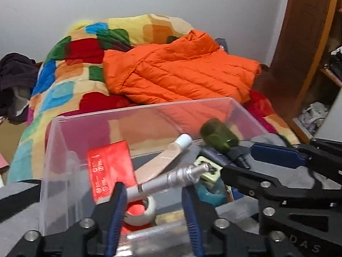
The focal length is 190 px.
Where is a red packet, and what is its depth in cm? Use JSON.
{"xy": [110, 168], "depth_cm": 22.2}
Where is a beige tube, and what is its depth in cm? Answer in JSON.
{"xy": [158, 159], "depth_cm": 25.3}
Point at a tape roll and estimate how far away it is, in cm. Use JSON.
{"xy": [141, 212], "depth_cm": 17.3}
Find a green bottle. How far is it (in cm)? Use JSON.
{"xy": [218, 134], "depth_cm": 26.2}
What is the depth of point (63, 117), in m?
0.214
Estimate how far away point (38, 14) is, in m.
1.075
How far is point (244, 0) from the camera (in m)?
1.408
